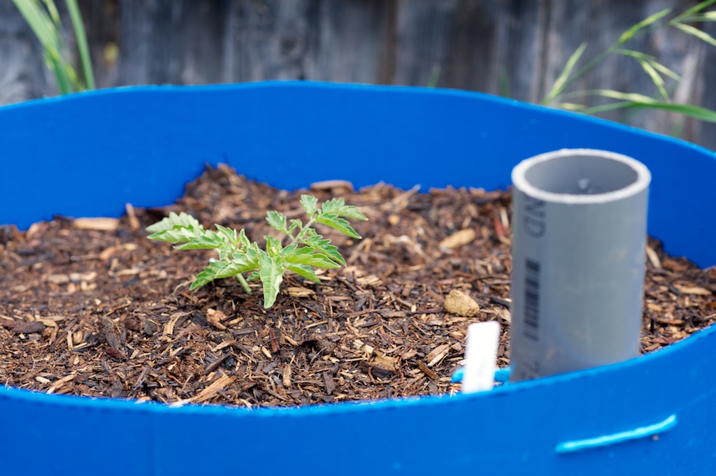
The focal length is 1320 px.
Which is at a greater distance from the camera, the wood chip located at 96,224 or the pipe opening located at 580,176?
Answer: the wood chip
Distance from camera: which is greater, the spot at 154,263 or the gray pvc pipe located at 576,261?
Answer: the spot at 154,263
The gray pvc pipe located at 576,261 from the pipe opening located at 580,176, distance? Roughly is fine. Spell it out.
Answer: five centimetres
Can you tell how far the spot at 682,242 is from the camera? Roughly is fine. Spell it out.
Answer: eighty-three centimetres
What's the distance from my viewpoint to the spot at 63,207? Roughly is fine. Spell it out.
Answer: eighty-nine centimetres
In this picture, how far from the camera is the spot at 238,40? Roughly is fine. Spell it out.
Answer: one hundred twenty-one centimetres
